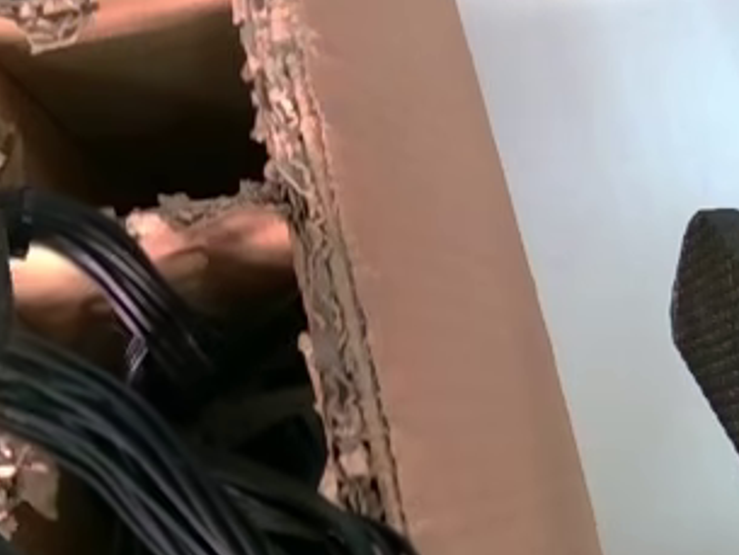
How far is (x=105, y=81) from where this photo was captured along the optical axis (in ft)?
0.978

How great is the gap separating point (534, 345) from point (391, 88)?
3.62 inches

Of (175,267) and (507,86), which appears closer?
(175,267)

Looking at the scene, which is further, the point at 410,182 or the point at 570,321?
the point at 570,321

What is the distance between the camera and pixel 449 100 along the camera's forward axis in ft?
1.019

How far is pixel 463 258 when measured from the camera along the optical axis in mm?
279

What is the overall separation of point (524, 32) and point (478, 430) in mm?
296

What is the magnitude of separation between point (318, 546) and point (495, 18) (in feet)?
1.198

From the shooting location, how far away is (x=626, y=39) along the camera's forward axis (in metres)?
0.505

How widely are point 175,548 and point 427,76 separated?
0.169 m

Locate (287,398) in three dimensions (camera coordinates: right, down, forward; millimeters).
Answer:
(-24, 34, 300)

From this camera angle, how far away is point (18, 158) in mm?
271

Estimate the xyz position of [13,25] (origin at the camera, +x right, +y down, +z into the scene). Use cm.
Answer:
(-9.1, -6.5, 26.0)

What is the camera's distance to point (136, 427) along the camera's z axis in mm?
174

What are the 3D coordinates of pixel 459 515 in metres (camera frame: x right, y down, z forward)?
(0.018, 0.049, 0.227)

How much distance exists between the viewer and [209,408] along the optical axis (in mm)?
261

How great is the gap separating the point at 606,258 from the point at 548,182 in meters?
0.042

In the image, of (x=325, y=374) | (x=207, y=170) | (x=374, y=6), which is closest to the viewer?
(x=325, y=374)

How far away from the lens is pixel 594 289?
48.1cm

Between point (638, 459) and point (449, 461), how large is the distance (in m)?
0.261

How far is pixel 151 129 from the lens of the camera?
336 millimetres

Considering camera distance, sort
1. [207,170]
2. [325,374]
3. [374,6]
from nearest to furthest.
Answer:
1. [325,374]
2. [374,6]
3. [207,170]
